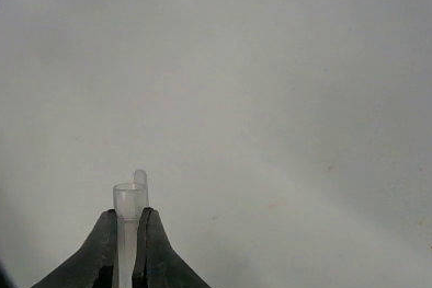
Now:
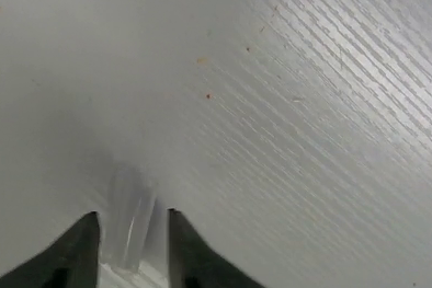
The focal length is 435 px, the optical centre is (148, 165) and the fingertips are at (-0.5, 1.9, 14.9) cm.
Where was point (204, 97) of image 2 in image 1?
[429, 249]
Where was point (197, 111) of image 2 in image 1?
[425, 260]
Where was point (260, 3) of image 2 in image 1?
out of view
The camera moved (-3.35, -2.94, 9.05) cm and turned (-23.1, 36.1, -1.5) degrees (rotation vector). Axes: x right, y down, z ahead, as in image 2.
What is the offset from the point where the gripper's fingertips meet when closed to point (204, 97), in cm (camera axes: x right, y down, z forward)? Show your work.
Same point in image 1: (429, 249)
Lens distortion: small
Corrected for the turn = (429, 249) rotated by (23.1, -36.1, 1.5) degrees = (121, 69)
Shift in x = 121 − 204 = -83 px
Pixels from centre = 121 − 148 = -27 px
Depth = (focal length × move right − pixels from centre × move ahead) / shift = (435 × (-3.35) − (-27) × 9.05) / (-83) = (-1457.25 − (-244.35)) / (-83) = -1212.9 / (-83) = 14.6 cm
Right of the camera = (x − centre x) × depth / focal length = (204 − 148) × 14.6 / 435 = 1.9 cm
Down from the camera = (y − centre y) × depth / focal length = (97 − 165) × 14.6 / 435 = -2.3 cm
From the fingertips = (right, down, depth) − fingertips = (1.9, -2.3, 14.6) − (-0.5, 1.9, 14.9) = (2.4, -4.2, -0.3) cm
Between the fingers? no
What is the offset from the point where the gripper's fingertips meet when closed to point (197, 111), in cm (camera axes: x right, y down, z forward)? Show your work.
Same point in image 1: (425, 260)
Lens distortion: small
Corrected for the turn = (425, 260) rotated by (23.1, -36.1, 1.5) degrees = (117, 78)
Shift in x = 117 − 197 = -80 px
Pixels from centre = 117 − 148 = -31 px
Depth = (focal length × move right − pixels from centre × move ahead) / shift = (435 × (-3.35) − (-31) × 9.05) / (-80) = (-1457.25 − (-280.55)) / (-80) = -1176.7 / (-80) = 14.7 cm
Right of the camera = (x − centre x) × depth / focal length = (197 − 148) × 14.7 / 435 = 1.7 cm
Down from the camera = (y − centre y) × depth / focal length = (111 − 165) × 14.7 / 435 = -1.8 cm
From the fingertips = (right, down, depth) − fingertips = (1.7, -1.8, 14.7) − (-0.5, 1.9, 14.9) = (2.2, -3.7, -0.2) cm
Between the fingers? no
